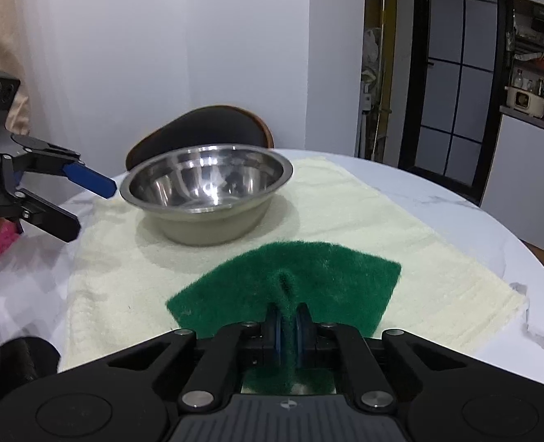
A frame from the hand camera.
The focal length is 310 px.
### Looking from the camera, how much further away is the dark chair at [202, 133] than the towel at [415, 256]?
0.48 m

### Looking from the camera, how much further away is the point at [112, 154] than the point at [405, 232]?
0.49 m

### Looking from the camera, how much further away is the point at [463, 156] than the point at [358, 59]?
0.94 m

